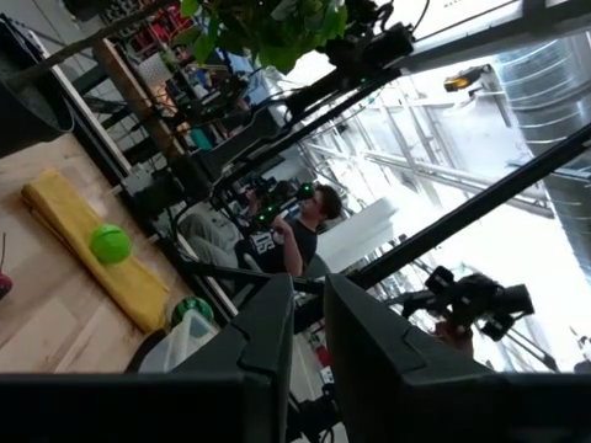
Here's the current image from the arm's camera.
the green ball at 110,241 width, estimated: 51mm
